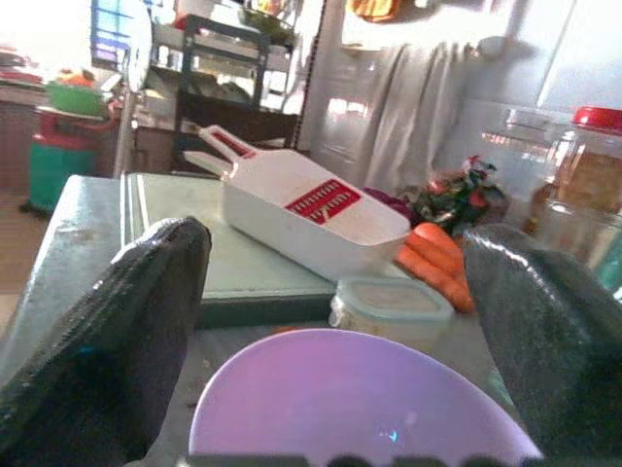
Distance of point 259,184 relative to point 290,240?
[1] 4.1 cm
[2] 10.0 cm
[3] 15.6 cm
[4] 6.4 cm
2
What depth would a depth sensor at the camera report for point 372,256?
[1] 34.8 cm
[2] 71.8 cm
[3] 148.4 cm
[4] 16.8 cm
1
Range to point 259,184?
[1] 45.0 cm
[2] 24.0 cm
1
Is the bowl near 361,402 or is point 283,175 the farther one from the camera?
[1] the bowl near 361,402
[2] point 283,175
2
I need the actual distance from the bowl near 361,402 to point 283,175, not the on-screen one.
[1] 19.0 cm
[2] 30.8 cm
2
